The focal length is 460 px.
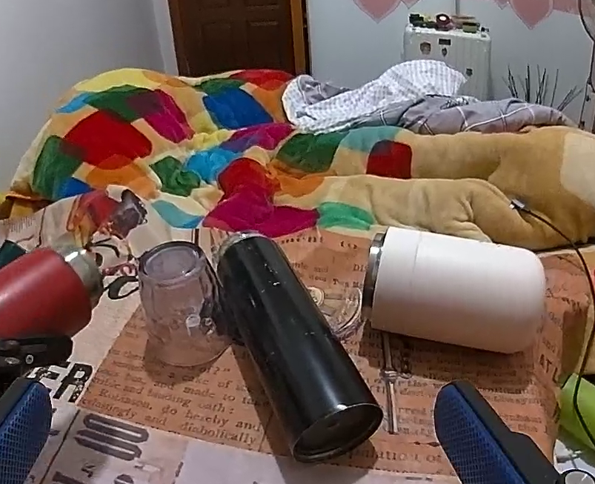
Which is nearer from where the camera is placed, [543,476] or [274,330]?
[543,476]

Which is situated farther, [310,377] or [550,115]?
[550,115]

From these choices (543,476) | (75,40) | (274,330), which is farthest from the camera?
(75,40)

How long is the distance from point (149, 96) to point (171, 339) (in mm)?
760

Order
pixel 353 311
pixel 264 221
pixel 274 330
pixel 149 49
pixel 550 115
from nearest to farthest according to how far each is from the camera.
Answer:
pixel 274 330 → pixel 353 311 → pixel 264 221 → pixel 550 115 → pixel 149 49

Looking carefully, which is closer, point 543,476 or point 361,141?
point 543,476

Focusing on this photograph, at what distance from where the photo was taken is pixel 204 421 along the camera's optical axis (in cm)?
31.8

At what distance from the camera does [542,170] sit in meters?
0.620

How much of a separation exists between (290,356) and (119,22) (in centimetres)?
258.5

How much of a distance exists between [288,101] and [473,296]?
0.879 m

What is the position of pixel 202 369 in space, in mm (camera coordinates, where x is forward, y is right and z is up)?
(360, -76, -105)

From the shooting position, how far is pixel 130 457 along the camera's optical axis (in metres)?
0.291

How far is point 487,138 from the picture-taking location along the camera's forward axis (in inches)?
27.42

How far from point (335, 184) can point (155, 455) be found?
56.3 cm

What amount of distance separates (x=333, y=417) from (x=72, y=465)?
199mm

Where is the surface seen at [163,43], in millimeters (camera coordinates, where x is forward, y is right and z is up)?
(2791, -868, 1350)

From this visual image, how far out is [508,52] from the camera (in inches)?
74.34

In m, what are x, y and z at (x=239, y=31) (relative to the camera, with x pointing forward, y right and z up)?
(2.680, -0.335, 1.338)

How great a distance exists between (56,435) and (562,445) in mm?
541

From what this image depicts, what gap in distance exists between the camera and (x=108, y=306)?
42.6 cm

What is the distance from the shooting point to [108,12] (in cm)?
214.0

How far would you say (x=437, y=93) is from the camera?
934mm

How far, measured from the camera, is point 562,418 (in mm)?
451
